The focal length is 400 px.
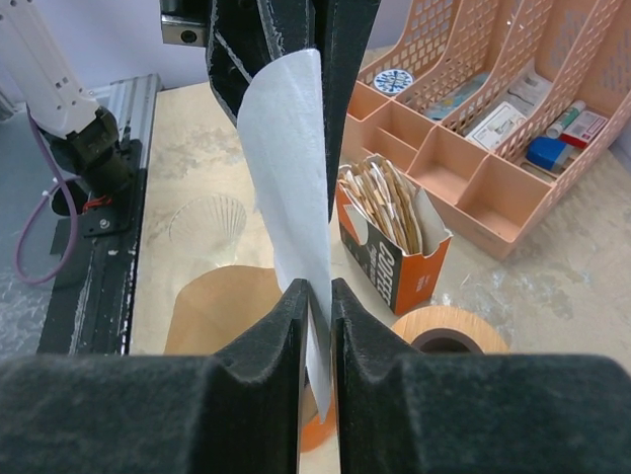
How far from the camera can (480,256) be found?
1.648ft

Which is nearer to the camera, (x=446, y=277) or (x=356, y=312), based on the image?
(x=356, y=312)

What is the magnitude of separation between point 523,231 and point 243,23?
0.430 m

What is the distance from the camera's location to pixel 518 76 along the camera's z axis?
0.612 metres

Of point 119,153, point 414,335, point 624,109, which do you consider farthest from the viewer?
point 119,153

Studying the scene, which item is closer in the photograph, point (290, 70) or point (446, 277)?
point (290, 70)

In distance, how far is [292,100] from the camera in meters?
0.123

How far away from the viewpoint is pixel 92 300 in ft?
1.737

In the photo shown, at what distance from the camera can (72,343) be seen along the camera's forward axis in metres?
0.493

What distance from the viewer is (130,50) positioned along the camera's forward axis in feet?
2.523

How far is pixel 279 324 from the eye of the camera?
3.85 inches

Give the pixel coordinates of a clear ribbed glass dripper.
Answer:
[206, 223]

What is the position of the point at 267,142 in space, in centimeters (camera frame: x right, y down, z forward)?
(-1.6, -3.2, 13.5)

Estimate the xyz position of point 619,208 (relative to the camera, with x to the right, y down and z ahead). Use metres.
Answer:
(0.405, -0.039, 0.518)

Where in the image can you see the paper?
(286,147)

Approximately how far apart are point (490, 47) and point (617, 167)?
27.9cm

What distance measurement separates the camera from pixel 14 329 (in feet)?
1.692

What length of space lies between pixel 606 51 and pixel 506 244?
12.94 inches

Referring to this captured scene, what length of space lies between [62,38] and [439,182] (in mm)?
723
